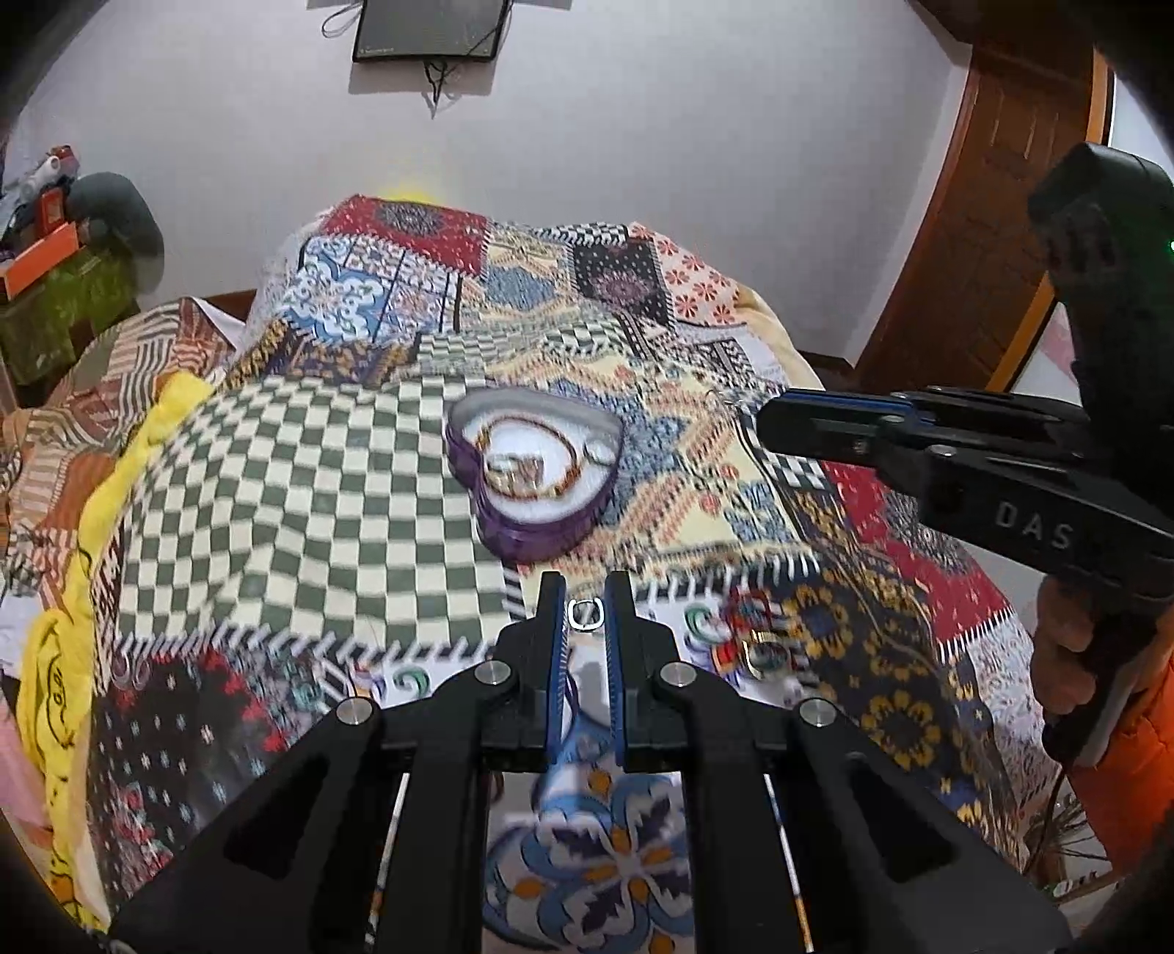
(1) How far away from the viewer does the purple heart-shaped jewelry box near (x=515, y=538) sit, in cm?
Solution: ~21.8 centimetres
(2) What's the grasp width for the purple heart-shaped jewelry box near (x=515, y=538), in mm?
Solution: ~91 millimetres
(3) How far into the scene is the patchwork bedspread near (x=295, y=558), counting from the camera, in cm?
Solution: ~18.0 centimetres
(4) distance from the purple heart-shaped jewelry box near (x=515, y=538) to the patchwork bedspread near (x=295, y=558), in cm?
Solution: ~11.1 centimetres
